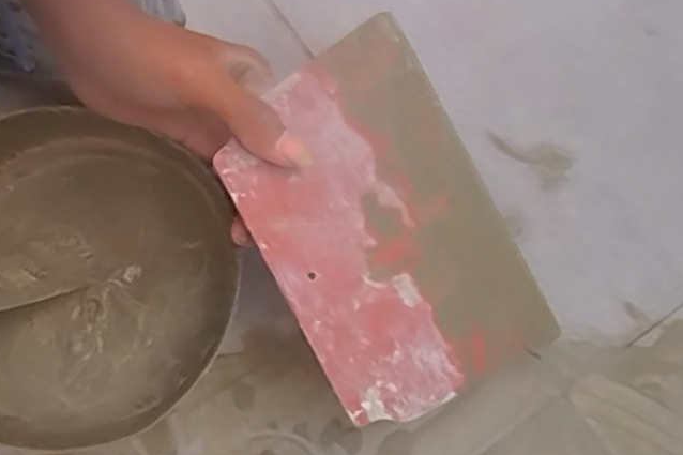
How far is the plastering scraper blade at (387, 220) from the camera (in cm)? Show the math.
Edge pixels: (296, 71), (466, 389)
Actual size ~ 19.3 cm
Size in pixels = sqrt((466 - 296)**2 + (389 - 71)**2) = 361 px
Focal length ~ 650 px
Depth = focal length * actual size / size in pixels = 650 * 19.3 / 361 = 34.8 cm
